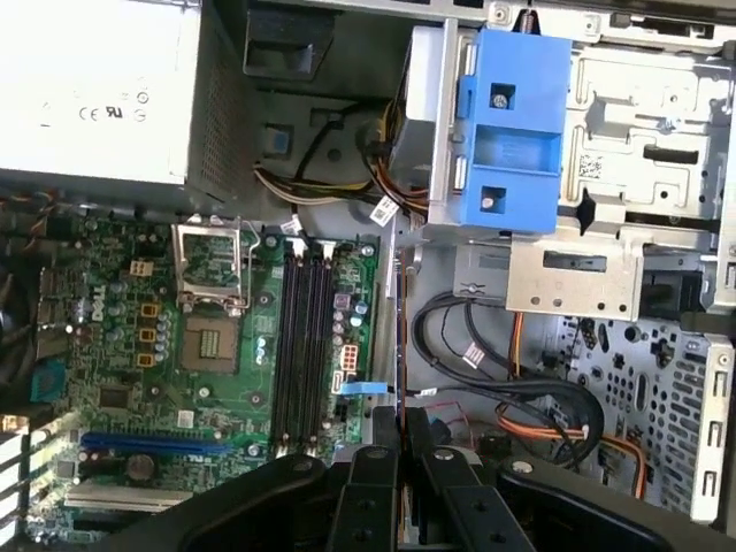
Q1. If the true camera distance of the drive cage were mistakenly recorded as the distance of the open processor socket, would the recorded value for the open processor socket be too low or too high?
1) too low
2) too high
A1. 1)

Q2. Which direction, left or right from the camera's perspective, does the drive cage travel if someone pushes it directly toward the open processor socket?
1) right
2) left
A2. 2)

Q3. Would a rightward swipe starting at the open processor socket, as seen by the camera, head toward the drive cage?
1) no
2) yes
A3. 2)

